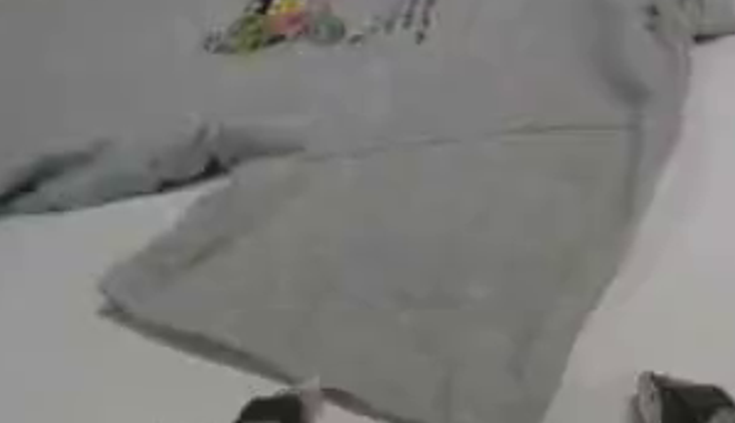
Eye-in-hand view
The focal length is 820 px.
[request] Tell me the distance between the camera and the surface at (35, 156). (in millimeters) Number only.
[reply] 434
[request] Can you tell how much farther the camera is from the surface at (215, 20) than from the shirt at (411, 131)? (in millimeters) Number only.
[reply] 179
[request] How far does the surface at (207, 158) lie from the point of view of this shot? (in millimeters) Number only.
[reply] 405
[request] Camera distance of the surface at (392, 126)? (in millimeters) Number only.
[reply] 392
[request] Say the depth of the surface at (271, 279). (in millimeters) Number only.
[reply] 310
[request] Please tell me the depth of the surface at (293, 99) as seen from the camera. (in millimeters) Number only.
[reply] 441
